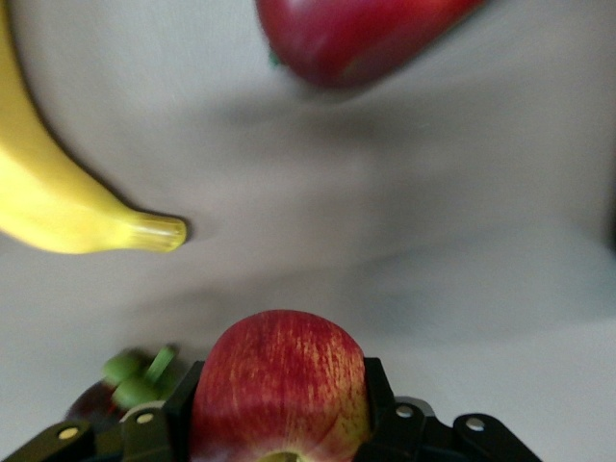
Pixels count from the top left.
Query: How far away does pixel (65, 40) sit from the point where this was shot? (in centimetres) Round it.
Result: 15
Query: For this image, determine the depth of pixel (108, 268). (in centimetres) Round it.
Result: 20
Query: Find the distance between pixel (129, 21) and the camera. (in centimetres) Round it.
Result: 14
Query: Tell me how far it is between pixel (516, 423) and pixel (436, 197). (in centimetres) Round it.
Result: 18
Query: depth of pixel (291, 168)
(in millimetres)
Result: 169
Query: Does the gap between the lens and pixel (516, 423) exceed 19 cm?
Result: yes
